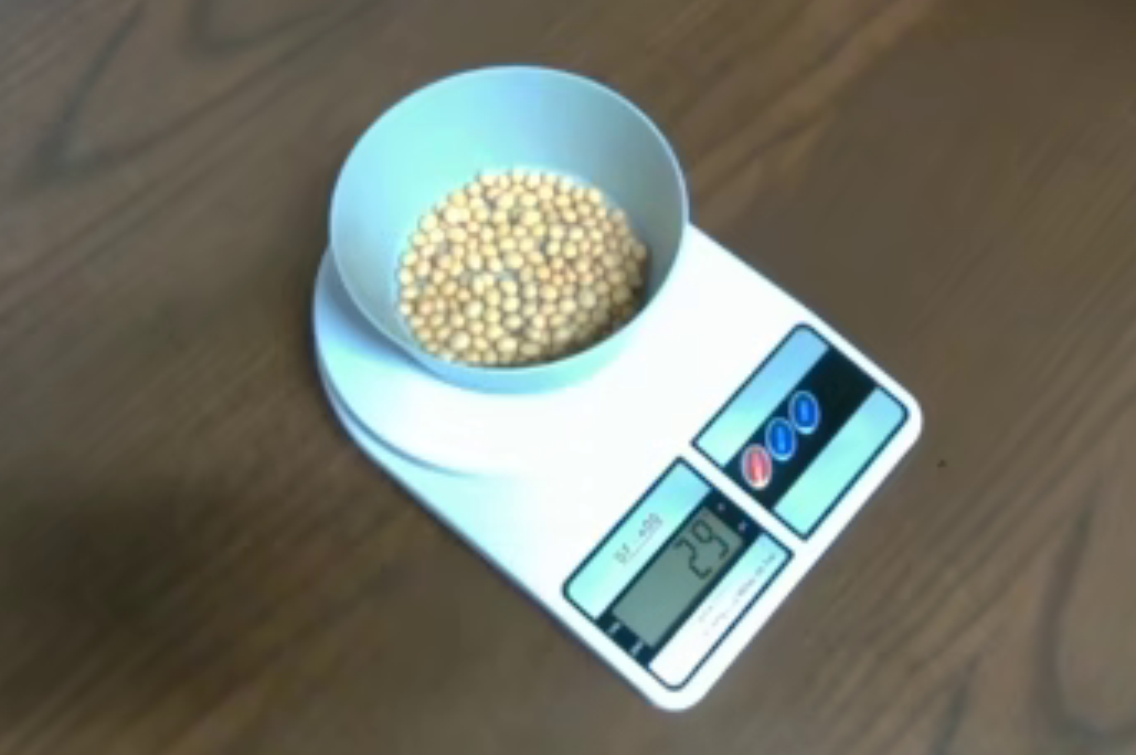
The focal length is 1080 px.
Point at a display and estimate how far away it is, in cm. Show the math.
Pixel: (700, 554)
Opposite edges: (631, 632), (724, 524)
Span in the image = √((724 - 631)² + (632 - 524)²) = 143 px
Actual span ≈ 5.2 cm
Distance = focal length × actual span / span in the image = 1080 × 5.2 / 143 = 39.3 cm
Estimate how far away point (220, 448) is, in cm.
42.8
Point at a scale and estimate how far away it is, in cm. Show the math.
Pixel: (654, 488)
Opposite edges: (463, 539), (717, 242)
Span in the image = √((717 - 463)² + (539 - 242)²) = 391 px
Actual span ≈ 15.5 cm
Distance = focal length × actual span / span in the image = 1080 × 15.5 / 391 = 42.8 cm
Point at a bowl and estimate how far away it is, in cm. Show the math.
Pixel: (531, 120)
Opposite edges: (332, 230), (683, 230)
Span in the image = 683 - 332 = 351 px
Actual span ≈ 12.1 cm
Distance = focal length × actual span / span in the image = 1080 × 12.1 / 351 = 37.2 cm
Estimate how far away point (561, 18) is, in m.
0.496
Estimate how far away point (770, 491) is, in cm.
40.0
